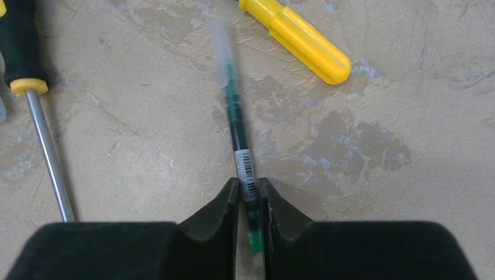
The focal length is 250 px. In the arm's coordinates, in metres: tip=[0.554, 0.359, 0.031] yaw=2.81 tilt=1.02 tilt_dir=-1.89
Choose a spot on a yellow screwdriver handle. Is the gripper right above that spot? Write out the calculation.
Yellow screwdriver handle: at (297, 38)
Going straight down, the gripper lands at: (249, 188)
Gap right in the image ≈ 0.029 m
Gap up in the image ≈ 0.086 m
Image right, in the arm's axes = (cos(yaw), sin(yaw)) = (cos(2.81), sin(2.81)) = (-0.946, 0.326)
Image up, in the arm's axes = (-sin(yaw), cos(yaw)) = (-0.326, -0.946)
Move = gap right · image right + gap up · image up = 0.029 · (-0.946, 0.326) + 0.086 · (-0.326, -0.946) = (-0.055, -0.072) m
New position = tip + move = (0.554, 0.359) + (-0.055, -0.072) = (0.499, 0.287) m
Distance to move = √((-0.055)² + (-0.072)²) = 0.091 m
Lined up (within 0.02 m)? 0.091 ≥ 0.02, so no
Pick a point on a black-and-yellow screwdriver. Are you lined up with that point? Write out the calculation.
Black-and-yellow screwdriver: at (25, 52)
Going straight down, the gripper lands at: (249, 188)
Gap right in the image ≈ -0.132 m
Gap up in the image ≈ 0.077 m
Image right, in the arm's axes = (cos(yaw), sin(yaw)) = (cos(2.81), sin(2.81)) = (-0.946, 0.326)
Image up, in the arm's axes = (-sin(yaw), cos(yaw)) = (-0.326, -0.946)
Move = gap right · image right + gap up · image up = -0.132 · (-0.946, 0.326) + 0.077 · (-0.326, -0.946) = (0.100, -0.116) m
New position = tip + move = (0.554, 0.359) + (0.100, -0.116) = (0.654, 0.243) m
Distance to move = √(0.100² + (-0.116)²) = 0.153 m
Lined up (within 0.02 m)? 0.153 ≥ 0.02, so no
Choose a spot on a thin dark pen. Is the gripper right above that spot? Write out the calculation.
Thin dark pen: at (236, 125)
Going straight down, the gripper lands at: (249, 188)
Gap right in the image ≈ -0.007 m
Gap up in the image ≈ 0.037 m
Image right, in the arm's axes = (cos(yaw), sin(yaw)) = (cos(2.81), sin(2.81)) = (-0.946, 0.326)
Image up, in the arm's axes = (-sin(yaw), cos(yaw)) = (-0.326, -0.946)
Move = gap right · image right + gap up · image up = -0.007 · (-0.946, 0.326) + 0.037 · (-0.326, -0.946) = (-0.005, -0.037) m
New position = tip + move = (0.554, 0.359) + (-0.005, -0.037) = (0.549, 0.322) m
Distance to move = √((-0.005)² + (-0.037)²) = 0.037 m
Lined up (within 0.02 m)? 0.037 ≥ 0.02, so no
